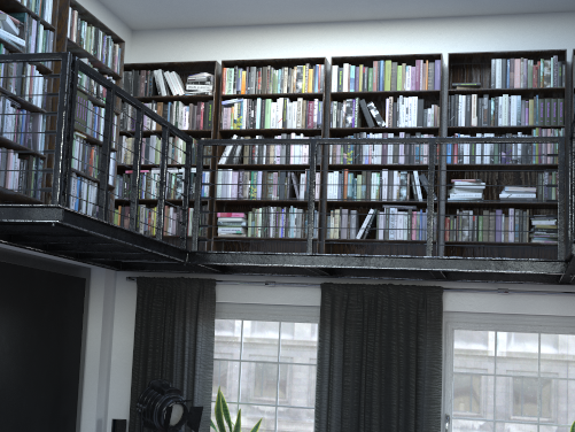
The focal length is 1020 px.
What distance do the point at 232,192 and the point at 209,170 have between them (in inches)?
26.1

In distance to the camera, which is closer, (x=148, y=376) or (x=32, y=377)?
(x=32, y=377)

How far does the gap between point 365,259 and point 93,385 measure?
2571mm

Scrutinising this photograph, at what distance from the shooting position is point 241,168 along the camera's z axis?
8.23m

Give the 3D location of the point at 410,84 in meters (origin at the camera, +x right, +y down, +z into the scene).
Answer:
(0.94, -1.01, 7.92)

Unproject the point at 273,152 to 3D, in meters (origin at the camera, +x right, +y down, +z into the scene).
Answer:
(-0.11, -0.50, 8.09)

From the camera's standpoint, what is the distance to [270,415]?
8.20 metres

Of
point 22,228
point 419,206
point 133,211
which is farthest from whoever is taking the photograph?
point 419,206

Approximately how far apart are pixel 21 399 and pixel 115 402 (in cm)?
136

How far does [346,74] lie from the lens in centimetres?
804

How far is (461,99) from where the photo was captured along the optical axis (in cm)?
783

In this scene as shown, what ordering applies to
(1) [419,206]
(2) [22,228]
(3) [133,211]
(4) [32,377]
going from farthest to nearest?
(1) [419,206]
(4) [32,377]
(3) [133,211]
(2) [22,228]

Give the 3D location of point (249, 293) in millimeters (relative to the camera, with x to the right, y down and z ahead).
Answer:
(-309, 628, 8236)

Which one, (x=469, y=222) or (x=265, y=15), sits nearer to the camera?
(x=469, y=222)

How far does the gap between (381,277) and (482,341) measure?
35.8 inches

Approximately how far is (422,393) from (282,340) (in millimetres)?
1214

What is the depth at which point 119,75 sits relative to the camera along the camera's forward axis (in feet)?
25.4

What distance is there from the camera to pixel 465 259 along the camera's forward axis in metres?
6.97

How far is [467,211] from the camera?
7.69 m

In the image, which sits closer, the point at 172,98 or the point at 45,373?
the point at 45,373

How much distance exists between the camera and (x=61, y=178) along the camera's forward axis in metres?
5.30

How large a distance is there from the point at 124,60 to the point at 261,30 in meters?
1.19

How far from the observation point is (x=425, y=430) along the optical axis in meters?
7.67
